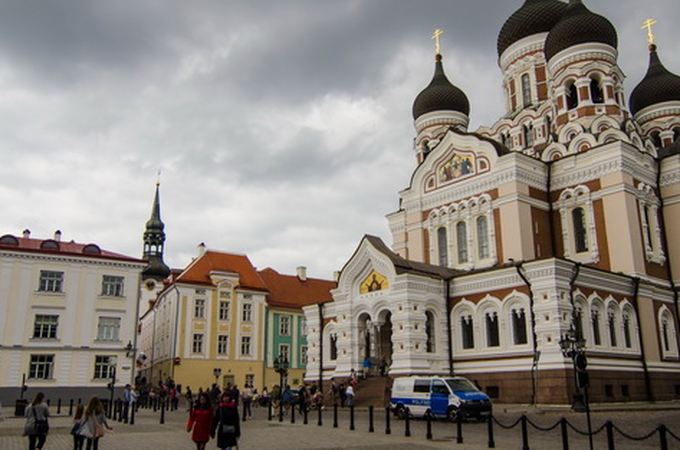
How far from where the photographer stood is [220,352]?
170 ft

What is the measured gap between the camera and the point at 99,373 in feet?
134

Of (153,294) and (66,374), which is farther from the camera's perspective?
(153,294)

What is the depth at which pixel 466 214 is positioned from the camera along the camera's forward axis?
37.6 m

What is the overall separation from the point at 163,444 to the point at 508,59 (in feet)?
128

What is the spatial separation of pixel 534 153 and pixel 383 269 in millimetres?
15456

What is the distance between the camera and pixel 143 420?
87.5 ft

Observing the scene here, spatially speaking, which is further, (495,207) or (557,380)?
(495,207)

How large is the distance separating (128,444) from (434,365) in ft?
57.1

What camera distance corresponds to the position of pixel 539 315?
28300 millimetres

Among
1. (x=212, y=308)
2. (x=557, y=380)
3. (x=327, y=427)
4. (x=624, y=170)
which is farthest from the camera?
(x=212, y=308)

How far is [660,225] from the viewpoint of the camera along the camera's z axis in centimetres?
3700

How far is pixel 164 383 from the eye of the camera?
163 ft

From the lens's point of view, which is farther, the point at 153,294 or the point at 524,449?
the point at 153,294

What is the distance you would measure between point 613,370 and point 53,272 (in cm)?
3320

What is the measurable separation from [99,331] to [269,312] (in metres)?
17.0

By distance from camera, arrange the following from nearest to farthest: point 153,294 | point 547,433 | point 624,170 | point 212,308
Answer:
point 547,433
point 624,170
point 212,308
point 153,294

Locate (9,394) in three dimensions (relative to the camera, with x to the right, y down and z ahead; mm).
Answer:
(-19614, 10075, 38302)

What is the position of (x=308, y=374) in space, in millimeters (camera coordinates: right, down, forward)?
(-1908, 9077, 38723)

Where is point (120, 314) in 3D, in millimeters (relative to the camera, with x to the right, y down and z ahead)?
(-14401, 5846, 42125)

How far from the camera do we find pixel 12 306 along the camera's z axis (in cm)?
3929

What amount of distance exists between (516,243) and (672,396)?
435 inches

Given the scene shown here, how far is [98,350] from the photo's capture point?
134ft
